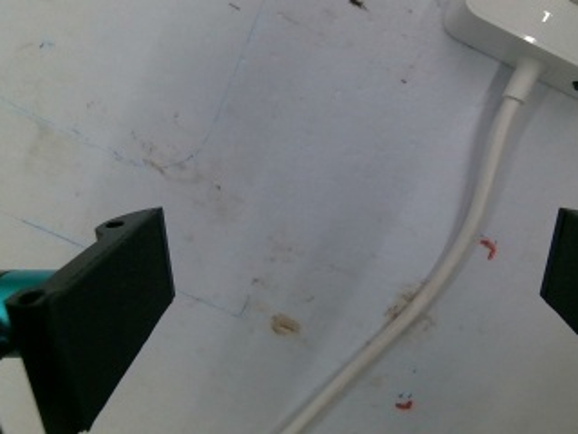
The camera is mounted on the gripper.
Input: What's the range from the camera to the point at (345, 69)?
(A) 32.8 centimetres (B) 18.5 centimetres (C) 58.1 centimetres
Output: B
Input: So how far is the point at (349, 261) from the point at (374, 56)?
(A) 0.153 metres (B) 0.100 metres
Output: B
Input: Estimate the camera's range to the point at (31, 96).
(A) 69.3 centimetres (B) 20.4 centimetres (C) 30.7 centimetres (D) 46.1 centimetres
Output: B
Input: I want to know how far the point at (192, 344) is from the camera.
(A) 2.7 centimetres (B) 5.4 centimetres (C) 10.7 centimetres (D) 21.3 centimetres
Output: D
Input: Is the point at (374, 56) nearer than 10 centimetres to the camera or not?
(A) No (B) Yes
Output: A
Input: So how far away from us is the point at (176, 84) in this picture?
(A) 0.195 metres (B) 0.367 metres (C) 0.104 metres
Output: A
